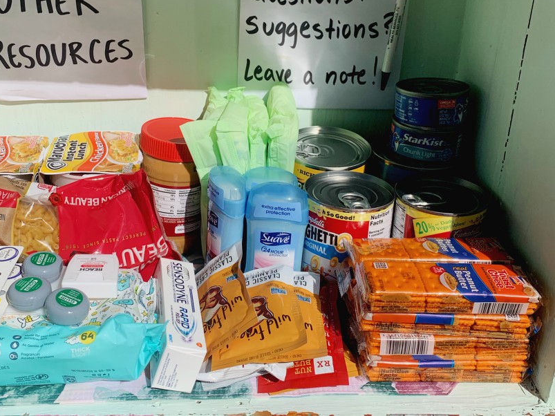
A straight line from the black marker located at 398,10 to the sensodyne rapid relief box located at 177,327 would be 0.42m long.
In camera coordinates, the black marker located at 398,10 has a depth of 0.97m.
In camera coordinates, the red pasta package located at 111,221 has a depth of 0.93m.
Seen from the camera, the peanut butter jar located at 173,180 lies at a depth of 0.95m.
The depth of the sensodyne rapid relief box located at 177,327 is 0.81m.
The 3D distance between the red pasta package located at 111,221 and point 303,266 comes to 0.20m.
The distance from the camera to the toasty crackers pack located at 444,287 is 0.80m.
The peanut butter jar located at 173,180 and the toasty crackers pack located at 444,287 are 0.30m apart.
